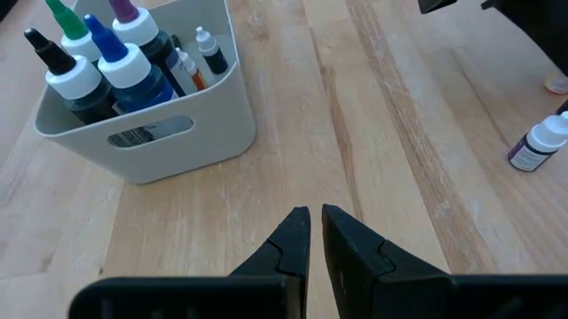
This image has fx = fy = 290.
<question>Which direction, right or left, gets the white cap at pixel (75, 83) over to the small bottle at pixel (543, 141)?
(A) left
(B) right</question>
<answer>B</answer>
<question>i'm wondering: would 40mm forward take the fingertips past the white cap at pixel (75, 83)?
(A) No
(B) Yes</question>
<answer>A</answer>
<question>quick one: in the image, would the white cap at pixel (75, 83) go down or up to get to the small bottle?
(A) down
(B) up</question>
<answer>A</answer>
